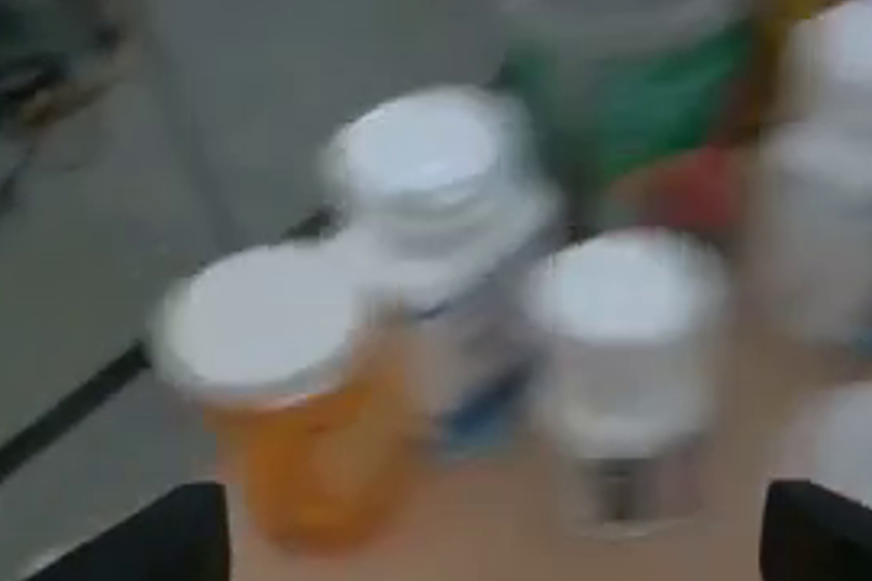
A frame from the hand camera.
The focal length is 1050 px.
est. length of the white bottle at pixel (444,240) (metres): 0.08
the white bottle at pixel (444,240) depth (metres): 0.23
